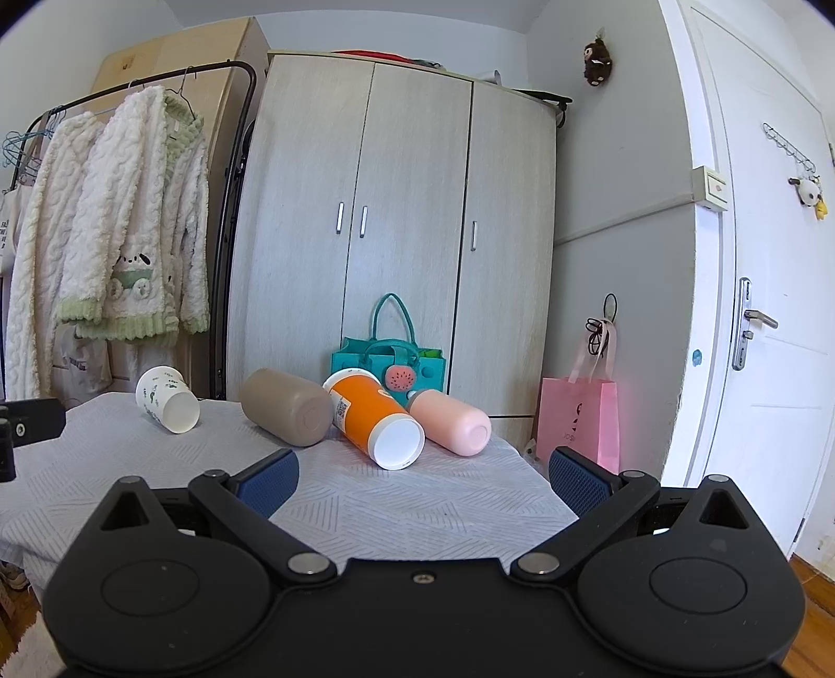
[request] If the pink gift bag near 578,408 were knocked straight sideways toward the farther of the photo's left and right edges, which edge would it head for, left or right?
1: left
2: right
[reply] 1
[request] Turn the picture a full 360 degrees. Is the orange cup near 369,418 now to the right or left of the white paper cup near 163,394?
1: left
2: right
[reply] 2
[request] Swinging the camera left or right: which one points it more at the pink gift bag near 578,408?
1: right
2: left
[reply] 1
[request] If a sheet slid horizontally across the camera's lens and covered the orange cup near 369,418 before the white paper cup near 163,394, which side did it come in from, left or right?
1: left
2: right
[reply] 2
